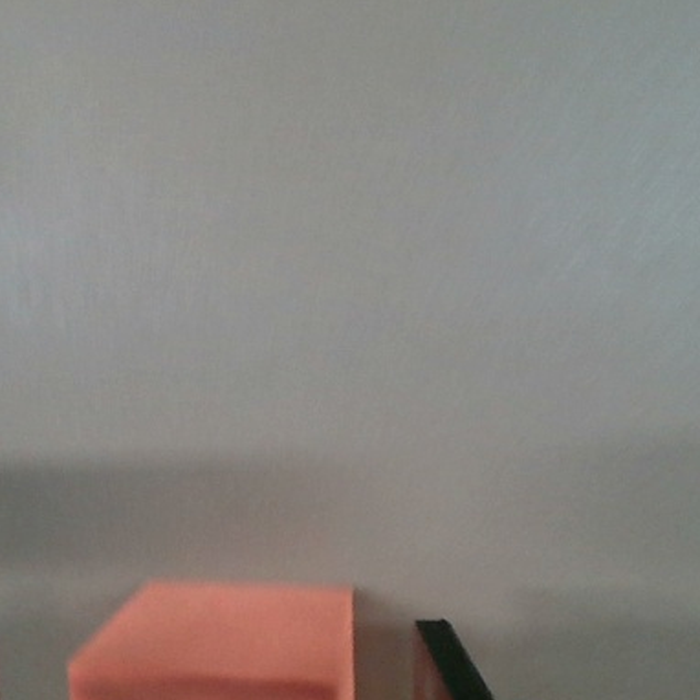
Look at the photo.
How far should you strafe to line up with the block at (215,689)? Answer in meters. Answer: 0.003m right
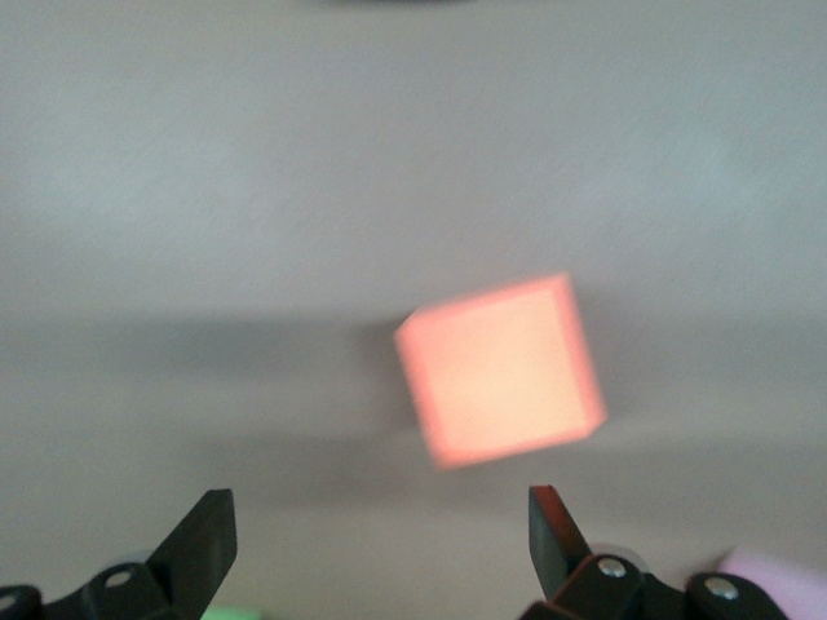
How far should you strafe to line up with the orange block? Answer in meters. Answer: 0.041m right
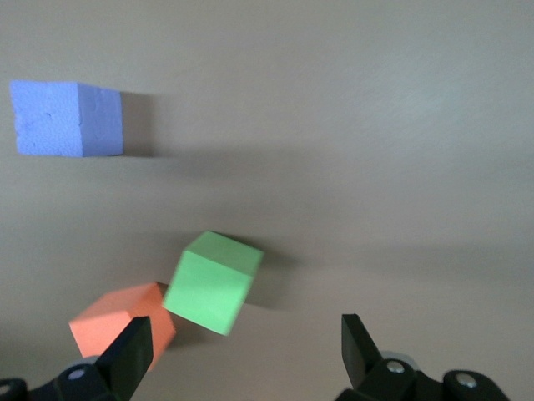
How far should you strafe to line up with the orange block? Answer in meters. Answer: 0.139m left
